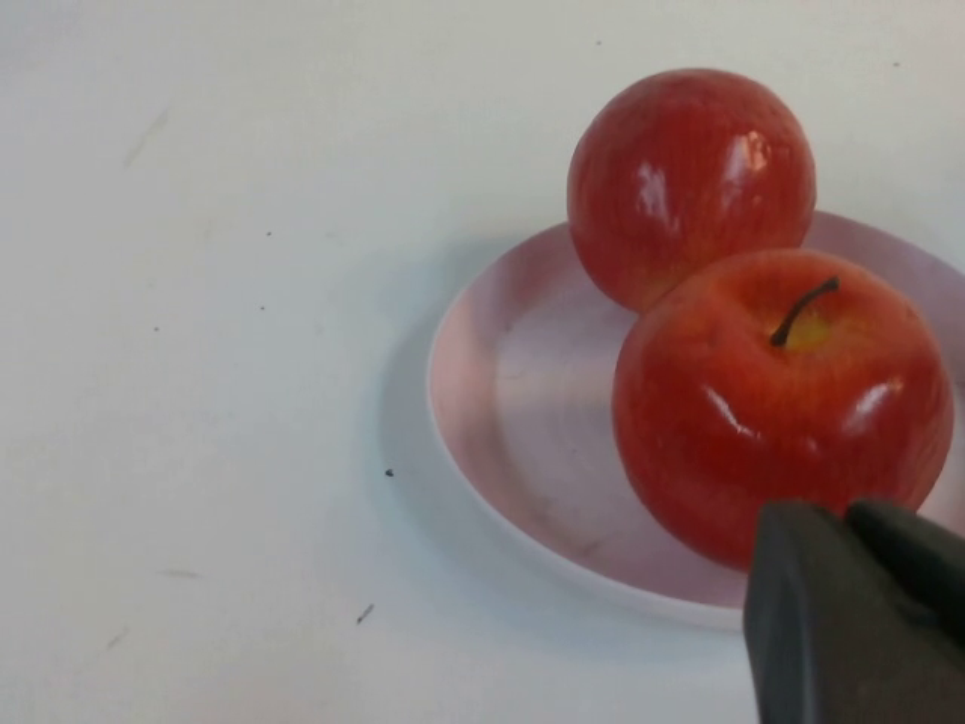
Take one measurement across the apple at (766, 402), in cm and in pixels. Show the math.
Physical size: about 7.7 cm
Opposite edges: (620, 455), (935, 342)
Size in the image = sqrt((935 - 620)^2 + (455 - 342)^2) = 335 px
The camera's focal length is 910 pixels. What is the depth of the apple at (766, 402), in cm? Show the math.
Distance from the camera = focal length * physical size / size in the image = 910 * 7.7 / 335 = 20.9 cm
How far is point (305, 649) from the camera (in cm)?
24.6
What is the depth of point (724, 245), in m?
0.28
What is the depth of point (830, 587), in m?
0.09
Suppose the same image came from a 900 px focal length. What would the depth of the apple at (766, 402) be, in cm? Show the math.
Distance from the camera = focal length * physical size / size in the image = 900 * 7.7 / 335 = 20.7 cm
